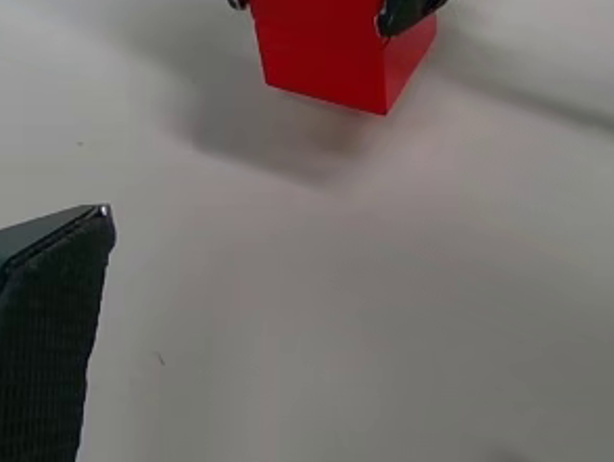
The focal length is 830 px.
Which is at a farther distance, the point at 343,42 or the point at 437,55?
the point at 437,55

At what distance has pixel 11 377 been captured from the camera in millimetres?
72

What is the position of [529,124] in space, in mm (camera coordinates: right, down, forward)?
(54, -26, 197)

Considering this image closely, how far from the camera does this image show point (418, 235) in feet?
0.56

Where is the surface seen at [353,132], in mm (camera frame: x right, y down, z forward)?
(11, -24, 197)

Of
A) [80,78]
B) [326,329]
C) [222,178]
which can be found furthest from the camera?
[80,78]

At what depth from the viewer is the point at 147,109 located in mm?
207

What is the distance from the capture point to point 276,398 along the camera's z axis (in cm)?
14.3

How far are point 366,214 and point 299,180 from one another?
0.02 m

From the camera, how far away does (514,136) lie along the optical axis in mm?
194

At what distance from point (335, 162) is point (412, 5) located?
0.04 m

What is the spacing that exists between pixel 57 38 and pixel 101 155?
0.192 ft

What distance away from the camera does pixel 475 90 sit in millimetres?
207

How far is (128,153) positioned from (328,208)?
0.05 metres

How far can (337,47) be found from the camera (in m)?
0.18

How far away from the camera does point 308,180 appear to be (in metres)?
0.18

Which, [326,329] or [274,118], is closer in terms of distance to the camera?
[326,329]

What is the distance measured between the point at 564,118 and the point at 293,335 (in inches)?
3.61

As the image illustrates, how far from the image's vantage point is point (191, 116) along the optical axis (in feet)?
0.67

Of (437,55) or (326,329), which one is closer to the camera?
(326,329)

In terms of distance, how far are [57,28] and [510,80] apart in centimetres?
13.0

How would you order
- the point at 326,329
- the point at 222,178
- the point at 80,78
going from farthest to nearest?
the point at 80,78 → the point at 222,178 → the point at 326,329

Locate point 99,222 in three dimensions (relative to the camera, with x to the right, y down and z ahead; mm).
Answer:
(-25, -1, 99)
